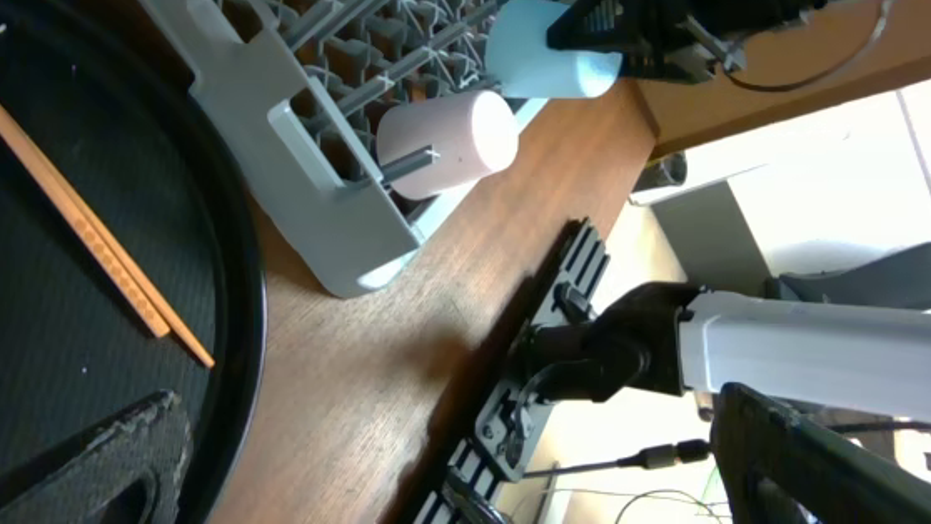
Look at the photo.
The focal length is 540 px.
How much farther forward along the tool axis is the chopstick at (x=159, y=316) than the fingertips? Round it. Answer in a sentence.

That'd be 17 cm.

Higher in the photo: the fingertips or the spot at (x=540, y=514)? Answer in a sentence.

The fingertips are higher in the photo.

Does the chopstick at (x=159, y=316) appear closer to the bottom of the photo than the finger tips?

No.

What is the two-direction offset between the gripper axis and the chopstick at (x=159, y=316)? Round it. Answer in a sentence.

It's 16 cm to the left and 10 cm down in the gripper's frame.

